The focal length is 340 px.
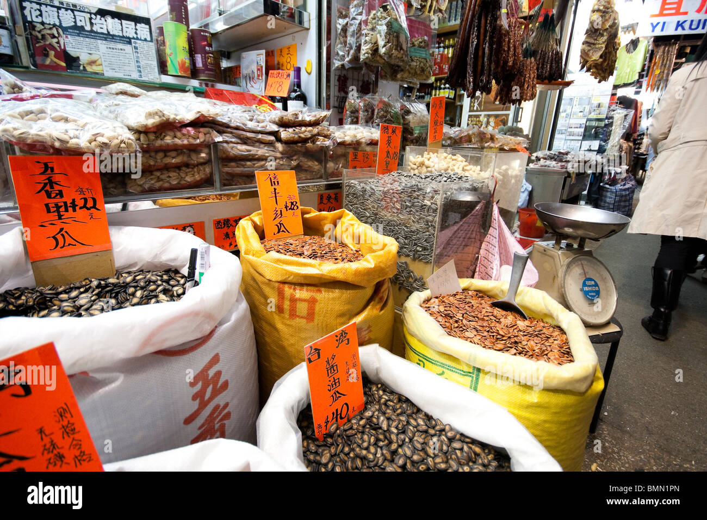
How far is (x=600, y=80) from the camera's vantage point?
160 inches

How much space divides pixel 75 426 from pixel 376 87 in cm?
249

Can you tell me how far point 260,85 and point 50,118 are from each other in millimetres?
1514

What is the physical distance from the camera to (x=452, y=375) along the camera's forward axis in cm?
91

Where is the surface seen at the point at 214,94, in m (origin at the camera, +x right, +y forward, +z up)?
(-0.74, 1.78, 0.88)

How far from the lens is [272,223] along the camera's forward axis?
3.89ft

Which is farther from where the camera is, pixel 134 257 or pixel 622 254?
pixel 622 254

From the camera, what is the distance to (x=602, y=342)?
125 centimetres

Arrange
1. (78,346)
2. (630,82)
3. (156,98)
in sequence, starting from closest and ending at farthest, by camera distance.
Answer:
(78,346)
(156,98)
(630,82)

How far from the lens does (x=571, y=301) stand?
4.23 ft

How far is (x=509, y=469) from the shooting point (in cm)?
74

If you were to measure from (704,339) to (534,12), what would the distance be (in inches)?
126

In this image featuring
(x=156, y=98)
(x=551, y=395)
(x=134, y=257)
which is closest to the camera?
(x=551, y=395)

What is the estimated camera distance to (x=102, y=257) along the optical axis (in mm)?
937

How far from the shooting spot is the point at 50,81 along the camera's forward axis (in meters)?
1.61

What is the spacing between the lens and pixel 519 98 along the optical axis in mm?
2467

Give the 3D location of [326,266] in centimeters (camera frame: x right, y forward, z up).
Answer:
(-7, 90, -2)

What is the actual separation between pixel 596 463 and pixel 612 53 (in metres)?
4.33

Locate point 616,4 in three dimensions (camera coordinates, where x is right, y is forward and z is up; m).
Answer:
(3.30, 4.21, 3.21)

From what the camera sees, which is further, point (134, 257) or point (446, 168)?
point (446, 168)

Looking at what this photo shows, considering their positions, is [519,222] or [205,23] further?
[519,222]

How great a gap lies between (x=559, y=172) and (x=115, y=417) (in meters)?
4.23

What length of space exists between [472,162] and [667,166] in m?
1.41
